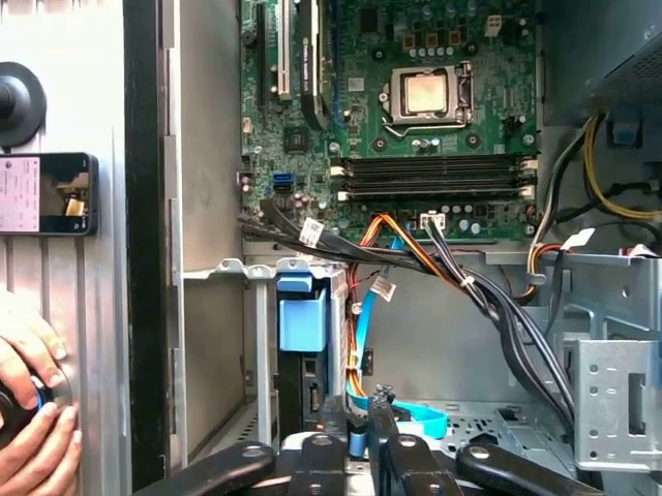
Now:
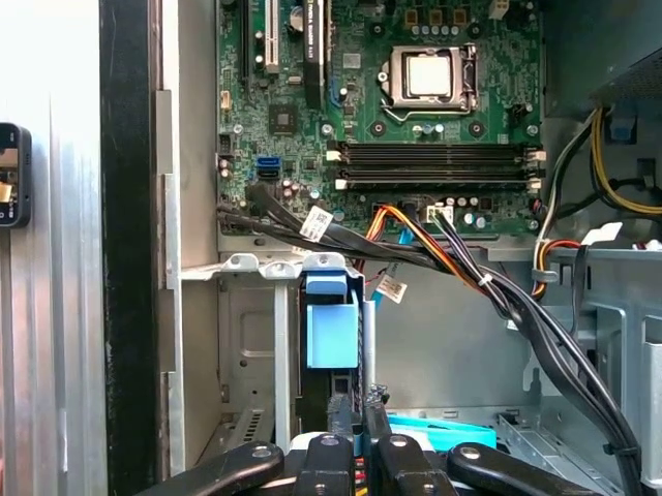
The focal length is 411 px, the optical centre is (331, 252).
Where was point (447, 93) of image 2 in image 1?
[443, 109]
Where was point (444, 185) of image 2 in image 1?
[437, 194]
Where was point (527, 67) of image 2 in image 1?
[522, 79]
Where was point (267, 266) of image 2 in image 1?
[249, 268]
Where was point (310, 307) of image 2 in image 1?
[283, 302]
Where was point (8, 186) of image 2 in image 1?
[81, 203]
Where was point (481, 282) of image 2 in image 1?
[462, 283]
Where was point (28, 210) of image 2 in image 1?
[96, 221]
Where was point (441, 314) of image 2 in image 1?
[443, 313]
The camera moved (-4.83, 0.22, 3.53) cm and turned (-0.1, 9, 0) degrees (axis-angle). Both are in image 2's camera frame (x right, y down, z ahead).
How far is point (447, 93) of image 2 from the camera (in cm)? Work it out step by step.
Match in image 1: (443, 109)
Lens distortion: small
Without the rotation = (443, 109) rotated by (0.1, -9, 0) degrees = (376, 112)
Parallax in x = 376 - 447 = -71 px
Pixels from centre = 376 - 331 = 45 px
Depth = (focal length × move right - pixels from centre × move ahead) / parallax = (411 × (-4.83) - 45 × 3.53) / (-71) = (-1985.13 - 158.85) / (-71) = -2143.98 / (-71) = 30.2 cm
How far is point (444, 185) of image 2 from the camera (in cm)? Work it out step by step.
Match in image 1: (437, 194)
Lens distortion: small
Without the rotation = (437, 194) rotated by (0.1, -9, 0) degrees = (370, 195)
Parallax in x = 370 - 444 = -74 px
Pixels from centre = 370 - 331 = 39 px
Depth = (focal length × move right - pixels from centre × move ahead) / parallax = (411 × (-4.83) - 39 × 3.53) / (-74) = (-1985.13 - 137.67) / (-74) = -2122.8 / (-74) = 28.7 cm
